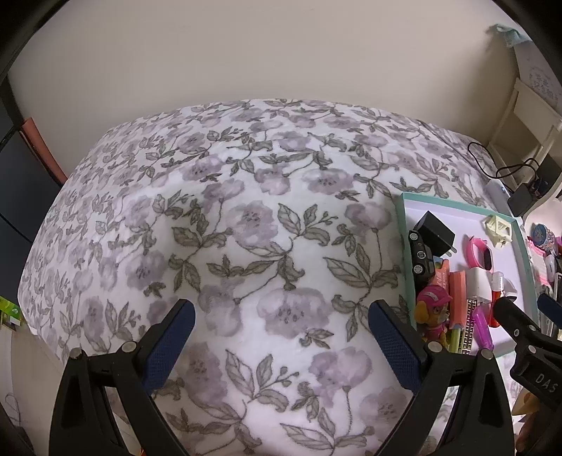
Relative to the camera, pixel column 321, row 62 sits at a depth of 14in.
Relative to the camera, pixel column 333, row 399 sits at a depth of 7in.
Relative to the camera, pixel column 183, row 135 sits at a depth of 16in.
